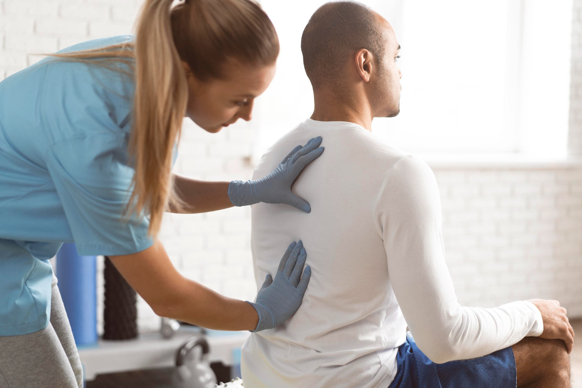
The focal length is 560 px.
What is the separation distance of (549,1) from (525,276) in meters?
1.73

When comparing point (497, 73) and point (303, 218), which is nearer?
point (303, 218)

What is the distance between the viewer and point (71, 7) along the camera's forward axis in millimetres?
2520

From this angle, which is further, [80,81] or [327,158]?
[327,158]

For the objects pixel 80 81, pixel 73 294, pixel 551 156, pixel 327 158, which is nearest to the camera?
pixel 80 81

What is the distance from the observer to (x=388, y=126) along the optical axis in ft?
11.0

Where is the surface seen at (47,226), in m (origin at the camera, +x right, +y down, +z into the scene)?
(-0.42, 0.06, 0.96)

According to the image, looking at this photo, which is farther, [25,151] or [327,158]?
[327,158]

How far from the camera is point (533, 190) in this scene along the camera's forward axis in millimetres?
3445

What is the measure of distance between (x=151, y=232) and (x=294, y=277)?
13.1 inches

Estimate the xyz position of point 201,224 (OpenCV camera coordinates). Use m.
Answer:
(-0.45, 0.16, 2.81)

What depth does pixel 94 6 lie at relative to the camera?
2547 mm

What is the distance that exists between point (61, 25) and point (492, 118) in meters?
2.67

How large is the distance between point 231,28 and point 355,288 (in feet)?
1.74

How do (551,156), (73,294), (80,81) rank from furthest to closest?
1. (551,156)
2. (73,294)
3. (80,81)

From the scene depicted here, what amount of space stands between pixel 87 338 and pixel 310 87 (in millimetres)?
1797

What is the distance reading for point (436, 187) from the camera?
3.41ft

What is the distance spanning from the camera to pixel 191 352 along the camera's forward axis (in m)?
2.42

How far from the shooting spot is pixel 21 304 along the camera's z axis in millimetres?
1015

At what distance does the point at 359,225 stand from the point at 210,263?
191cm

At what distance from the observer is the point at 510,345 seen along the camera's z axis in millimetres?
1143

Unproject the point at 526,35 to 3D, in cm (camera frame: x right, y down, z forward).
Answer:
(153, -103, 361)

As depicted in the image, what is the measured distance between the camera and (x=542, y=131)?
3555 mm
